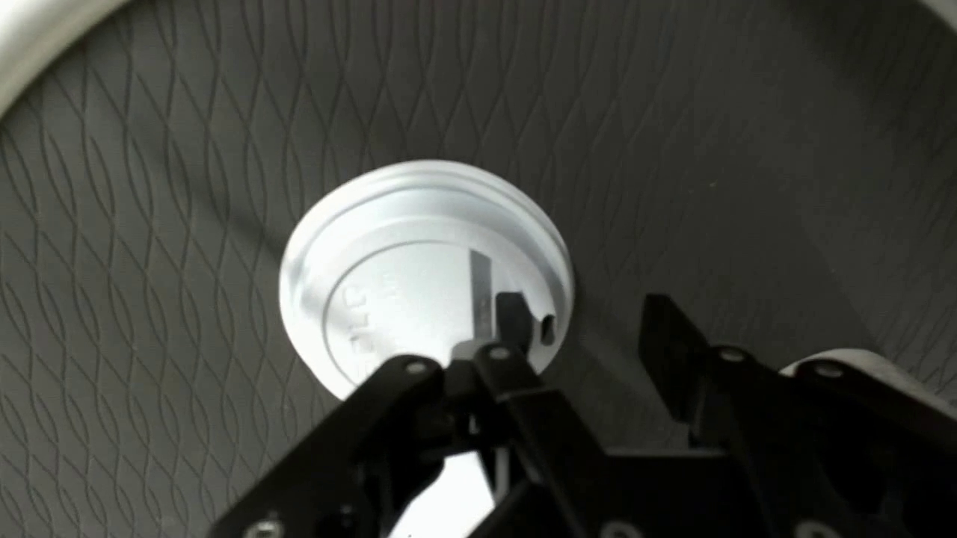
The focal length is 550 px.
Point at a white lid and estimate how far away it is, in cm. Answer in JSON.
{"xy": [419, 284], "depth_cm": 15.2}
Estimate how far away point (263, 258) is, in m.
0.168
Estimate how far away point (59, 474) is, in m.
0.207
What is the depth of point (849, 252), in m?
0.180
